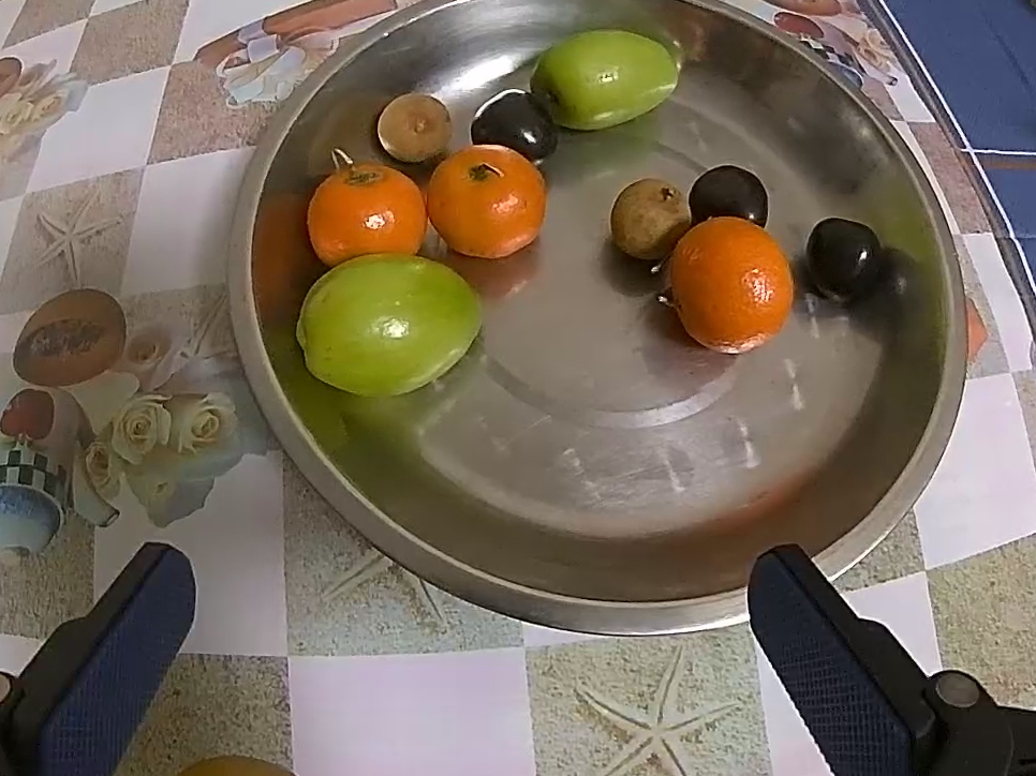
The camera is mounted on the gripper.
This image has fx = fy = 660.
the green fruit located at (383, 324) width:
2 in
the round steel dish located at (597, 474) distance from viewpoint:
7 in
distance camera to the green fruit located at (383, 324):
7 in
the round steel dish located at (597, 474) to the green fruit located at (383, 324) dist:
3 in
